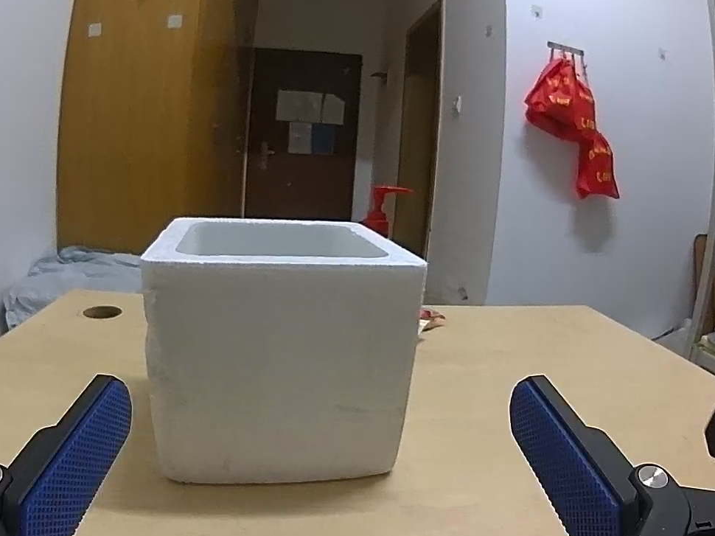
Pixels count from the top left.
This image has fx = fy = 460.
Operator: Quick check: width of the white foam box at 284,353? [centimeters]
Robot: Roughly 16.9cm
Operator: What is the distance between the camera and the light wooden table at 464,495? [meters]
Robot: Roughly 0.277m
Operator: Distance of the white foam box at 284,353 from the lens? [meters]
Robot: Roughly 0.267m
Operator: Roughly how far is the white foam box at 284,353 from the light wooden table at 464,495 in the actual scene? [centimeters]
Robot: Roughly 16.8cm
